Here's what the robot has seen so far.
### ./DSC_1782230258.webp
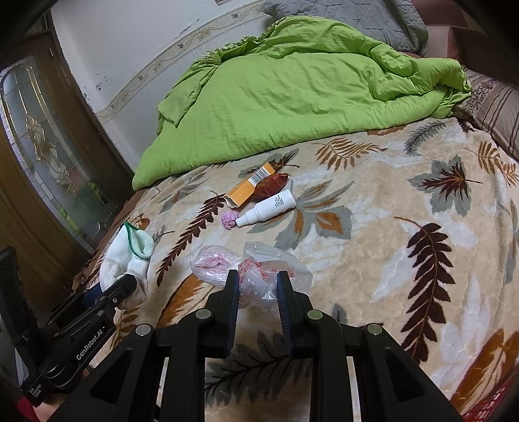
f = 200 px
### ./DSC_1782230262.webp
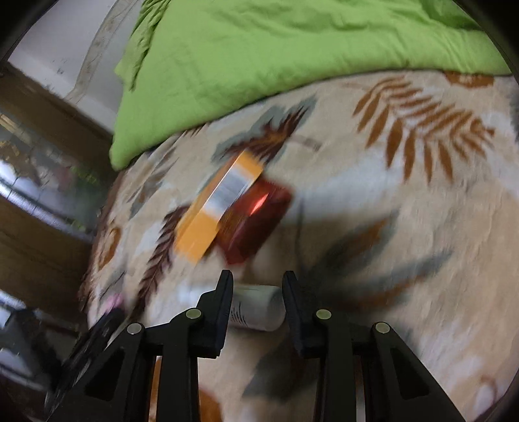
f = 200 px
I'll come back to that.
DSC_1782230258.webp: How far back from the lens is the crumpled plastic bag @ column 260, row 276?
The depth is 126 millimetres.
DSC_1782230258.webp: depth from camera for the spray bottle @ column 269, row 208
That's 295 millimetres.
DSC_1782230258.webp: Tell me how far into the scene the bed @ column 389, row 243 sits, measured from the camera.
Depth: 186 millimetres.
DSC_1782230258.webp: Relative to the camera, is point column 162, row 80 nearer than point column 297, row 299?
No
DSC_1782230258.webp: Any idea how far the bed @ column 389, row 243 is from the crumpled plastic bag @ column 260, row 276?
My estimate is 159 millimetres.
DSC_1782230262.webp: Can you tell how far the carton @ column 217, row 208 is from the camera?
It's roughly 160 millimetres from the lens.
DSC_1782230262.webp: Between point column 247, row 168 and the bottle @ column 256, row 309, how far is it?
Roughly 109 millimetres in a straight line.
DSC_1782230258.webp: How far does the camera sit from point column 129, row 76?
It's about 715 millimetres away.
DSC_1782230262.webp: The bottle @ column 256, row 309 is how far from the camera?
It's about 110 millimetres away.
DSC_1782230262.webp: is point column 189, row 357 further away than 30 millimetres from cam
Yes
